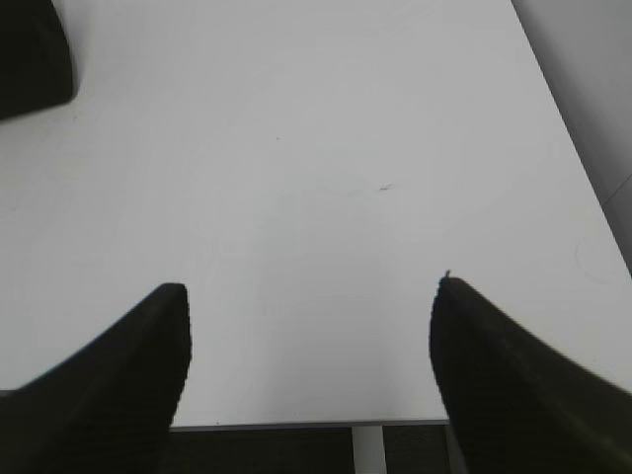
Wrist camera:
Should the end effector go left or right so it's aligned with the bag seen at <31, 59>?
Left
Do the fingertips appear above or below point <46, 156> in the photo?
Below
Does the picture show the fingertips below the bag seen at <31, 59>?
Yes
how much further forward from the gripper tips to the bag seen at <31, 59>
About 0.304 m
